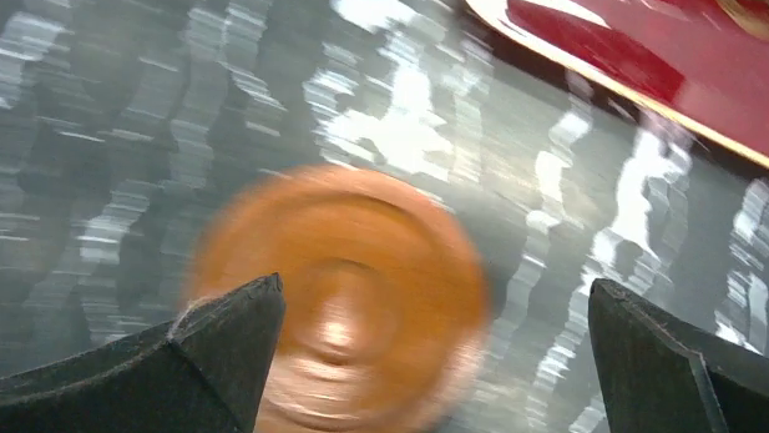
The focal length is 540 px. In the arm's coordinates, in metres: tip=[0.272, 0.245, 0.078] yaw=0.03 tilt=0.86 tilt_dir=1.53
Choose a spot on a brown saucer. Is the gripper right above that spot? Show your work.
Brown saucer: pixel (368, 251)
Where the gripper would land: (423, 269)
Offset right in the image ≈ -0.022 m
Offset up in the image ≈ 0.008 m
Image right, in the arm's axes = (cos(yaw), sin(yaw)) = (cos(0.03), sin(0.03)) = (1.000, 0.030)
Image up, in the arm's axes = (-sin(yaw), cos(yaw)) = (-0.030, 1.000)
Move = offset right · image right + offset up · image up = -0.022 · (1.000, 0.030) + 0.008 · (-0.030, 1.000) = (-0.022, 0.007) m
New position = tip + move = (0.272, 0.245) + (-0.022, 0.007) = (0.250, 0.252) m
Length of the move = √((-0.022)² + 0.007²) = 0.023 m
Lined up (within 0.02 m)? 0.023 ≥ 0.02, so no
